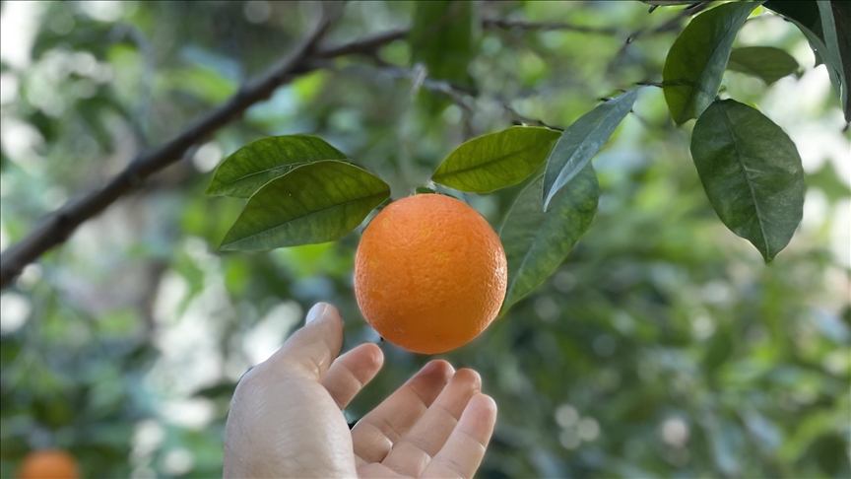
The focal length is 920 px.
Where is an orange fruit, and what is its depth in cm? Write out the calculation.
Position in the image: (429, 273)
Edge pixels: (425, 194), (433, 352)
Apparent size = sqrt((433 - 425)**2 + (352 - 194)**2) = 158 px
Physical size ~ 7.5 cm
Distance from the camera = focal length * physical size / apparent size = 920 * 7.5 / 158 = 43.7 cm
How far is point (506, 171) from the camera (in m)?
0.447
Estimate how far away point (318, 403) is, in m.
0.476
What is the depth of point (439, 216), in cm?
44.1
